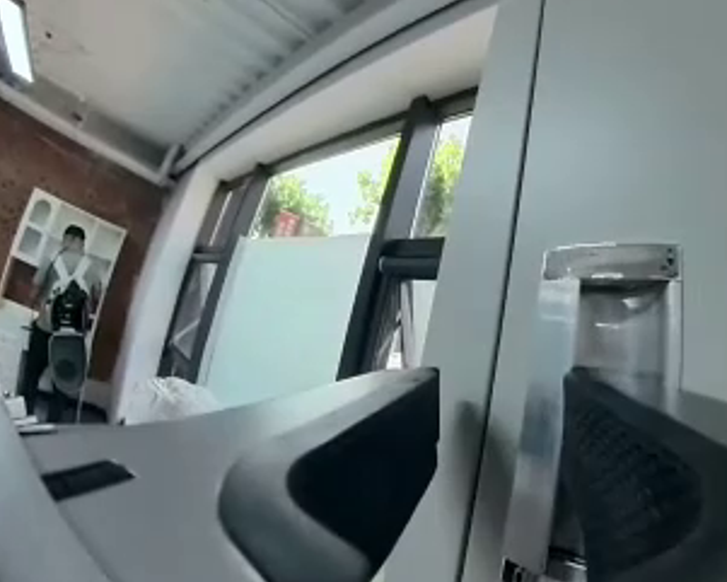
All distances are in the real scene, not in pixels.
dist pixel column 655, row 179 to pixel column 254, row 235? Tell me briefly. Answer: Just about 2.78m.
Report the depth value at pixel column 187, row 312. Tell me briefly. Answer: Somewhere near 3.33m.
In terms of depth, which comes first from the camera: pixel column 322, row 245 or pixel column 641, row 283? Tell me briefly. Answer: pixel column 641, row 283
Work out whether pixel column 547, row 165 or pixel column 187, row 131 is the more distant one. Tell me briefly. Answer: Farther: pixel column 187, row 131
